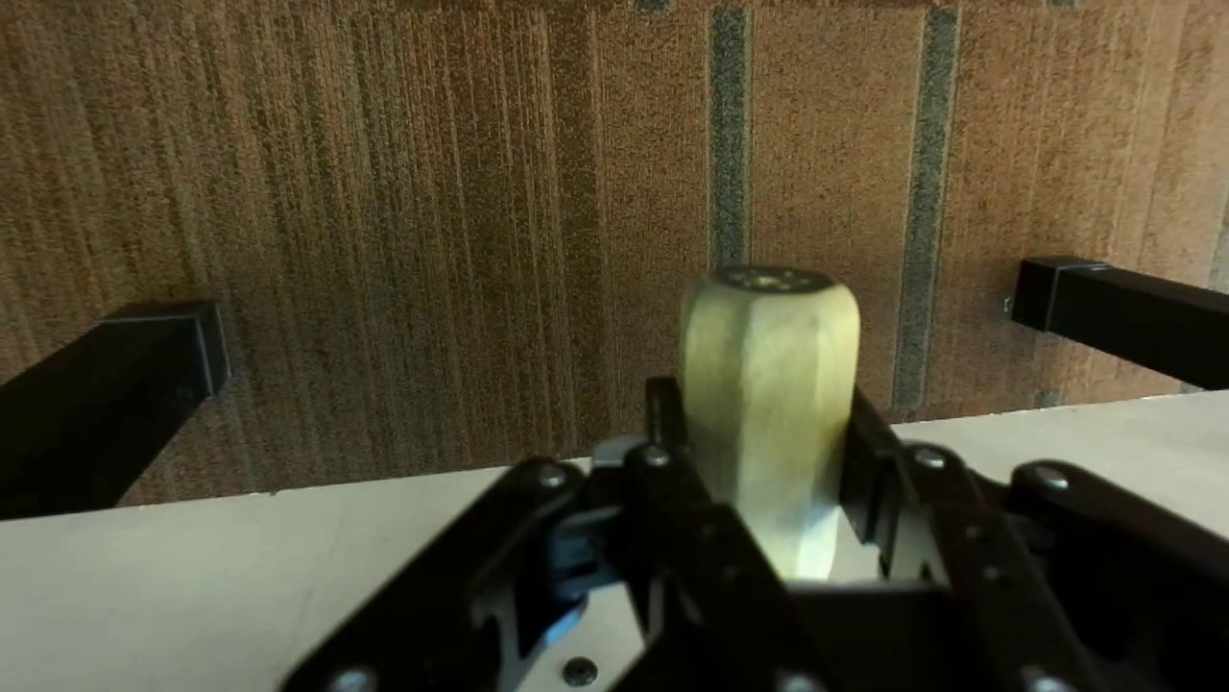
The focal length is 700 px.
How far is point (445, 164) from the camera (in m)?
0.89
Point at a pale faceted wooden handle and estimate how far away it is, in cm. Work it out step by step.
Position in the image: (771, 414)
Endpoints: (684, 414), (847, 428)
Size in pixels = √((847 − 684)² + (428 − 414)²) = 164 px
True size ≈ 3.4 cm
Depth = focal length × true size ÷ size in pixels = 700 × 3.4 ÷ 164 = 14.5 cm
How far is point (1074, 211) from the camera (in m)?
1.15
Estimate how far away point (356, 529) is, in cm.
35.0
